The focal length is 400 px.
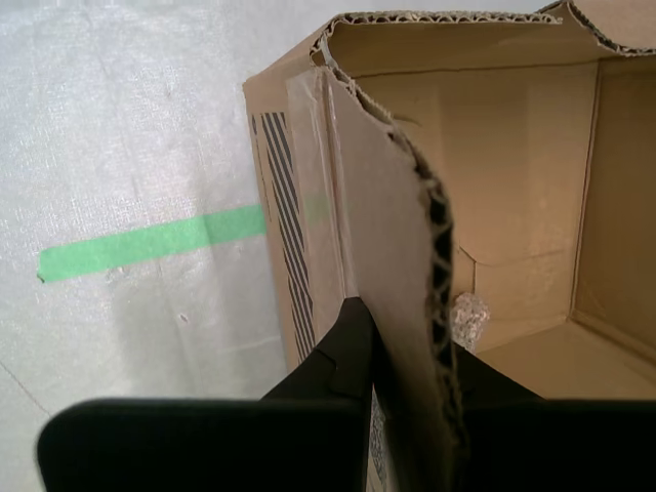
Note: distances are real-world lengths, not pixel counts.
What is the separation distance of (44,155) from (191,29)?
11.3 cm

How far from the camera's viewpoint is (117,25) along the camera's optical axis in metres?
0.234

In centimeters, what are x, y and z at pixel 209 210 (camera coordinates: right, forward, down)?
(-7.8, 25.0, -2.5)

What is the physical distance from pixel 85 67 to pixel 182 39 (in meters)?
0.057

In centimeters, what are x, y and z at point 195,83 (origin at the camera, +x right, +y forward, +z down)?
(-8.6, 24.7, -10.3)

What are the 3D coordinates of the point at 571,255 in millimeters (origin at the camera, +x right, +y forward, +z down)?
(181, 308, 3)

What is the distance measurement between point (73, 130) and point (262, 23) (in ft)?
0.434

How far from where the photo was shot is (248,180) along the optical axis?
25.6 centimetres

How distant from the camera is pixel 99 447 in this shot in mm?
36

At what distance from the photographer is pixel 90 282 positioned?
23.0cm

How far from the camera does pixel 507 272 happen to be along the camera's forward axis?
0.298 metres

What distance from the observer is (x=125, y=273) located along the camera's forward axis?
236mm

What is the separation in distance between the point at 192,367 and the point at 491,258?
0.215m

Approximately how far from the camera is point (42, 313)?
0.223 m

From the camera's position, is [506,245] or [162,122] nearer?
[162,122]

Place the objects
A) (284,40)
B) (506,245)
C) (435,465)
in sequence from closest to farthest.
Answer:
(435,465) → (284,40) → (506,245)

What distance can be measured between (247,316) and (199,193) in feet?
0.269

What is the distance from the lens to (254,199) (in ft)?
0.845

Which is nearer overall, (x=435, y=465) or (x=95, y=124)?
(x=435, y=465)

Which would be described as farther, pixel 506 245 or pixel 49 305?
pixel 506 245

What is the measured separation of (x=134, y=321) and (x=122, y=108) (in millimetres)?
125

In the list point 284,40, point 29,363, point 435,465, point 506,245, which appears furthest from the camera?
point 506,245

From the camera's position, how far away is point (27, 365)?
0.724 feet
